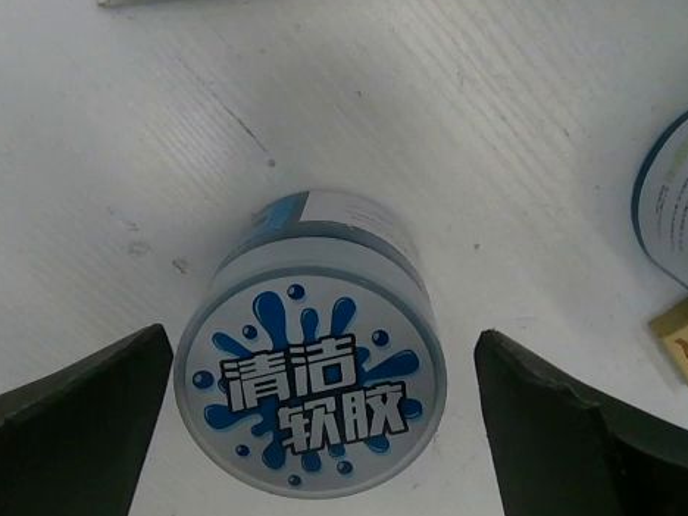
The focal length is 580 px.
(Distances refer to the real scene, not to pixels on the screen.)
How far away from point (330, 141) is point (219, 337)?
3.12 inches

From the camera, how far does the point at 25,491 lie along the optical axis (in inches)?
3.25

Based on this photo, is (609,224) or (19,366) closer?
(609,224)

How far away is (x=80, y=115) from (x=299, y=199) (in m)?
0.07

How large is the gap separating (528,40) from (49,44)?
14.3cm

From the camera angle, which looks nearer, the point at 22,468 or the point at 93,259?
the point at 22,468

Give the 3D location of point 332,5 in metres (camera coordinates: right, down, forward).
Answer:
(-0.003, -0.073, 0.169)

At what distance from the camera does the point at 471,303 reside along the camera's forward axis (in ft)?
0.66

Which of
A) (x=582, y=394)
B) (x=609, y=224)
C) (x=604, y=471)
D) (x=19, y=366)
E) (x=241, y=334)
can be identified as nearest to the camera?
(x=604, y=471)

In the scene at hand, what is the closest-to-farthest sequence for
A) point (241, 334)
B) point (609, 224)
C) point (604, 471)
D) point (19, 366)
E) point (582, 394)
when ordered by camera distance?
point (604, 471), point (582, 394), point (241, 334), point (609, 224), point (19, 366)

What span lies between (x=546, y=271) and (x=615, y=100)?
5.8 centimetres

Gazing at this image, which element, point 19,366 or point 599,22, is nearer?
point 599,22

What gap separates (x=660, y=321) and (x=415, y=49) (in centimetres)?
12.5

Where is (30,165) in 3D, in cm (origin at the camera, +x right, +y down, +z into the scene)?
(-10.2, -3.0, 18.7)

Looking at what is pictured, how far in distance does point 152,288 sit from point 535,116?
0.457 feet

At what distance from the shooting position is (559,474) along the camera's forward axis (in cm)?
9.1

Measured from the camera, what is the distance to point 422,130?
180mm

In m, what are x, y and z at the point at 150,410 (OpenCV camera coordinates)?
(-0.046, 0.036, 0.135)

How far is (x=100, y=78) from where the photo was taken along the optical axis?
17.7cm

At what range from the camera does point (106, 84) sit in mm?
178

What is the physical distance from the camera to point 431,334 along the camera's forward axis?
0.13m

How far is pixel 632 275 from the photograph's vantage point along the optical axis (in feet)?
0.64

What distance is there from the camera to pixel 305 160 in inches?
7.26
